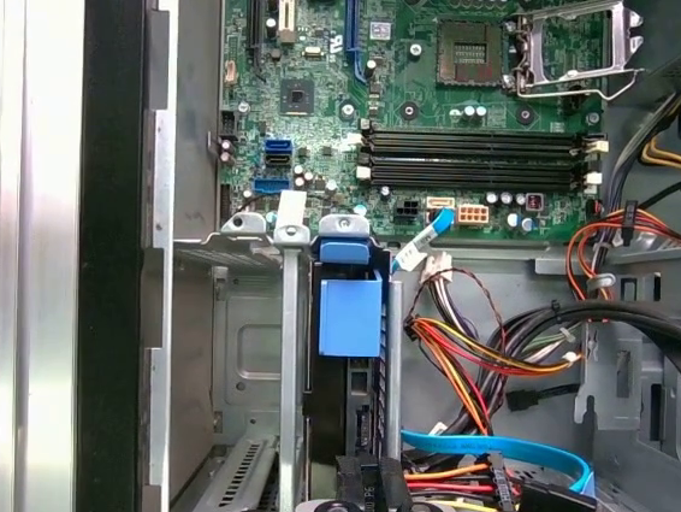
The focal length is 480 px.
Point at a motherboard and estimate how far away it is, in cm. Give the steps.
Location: (379, 107)
Edges: (222, 117), (599, 121)
Span in the image = sqrt((599 - 222)^2 + (121 - 117)^2) = 377 px
Actual span: about 23.8 cm
Depth = focal length * actual span / span in the image = 480 * 23.8 / 377 = 30.3 cm
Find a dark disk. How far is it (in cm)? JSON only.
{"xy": [408, 111], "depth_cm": 30.0}
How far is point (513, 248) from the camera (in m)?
0.311
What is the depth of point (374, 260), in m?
0.167
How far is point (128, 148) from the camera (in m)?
0.145
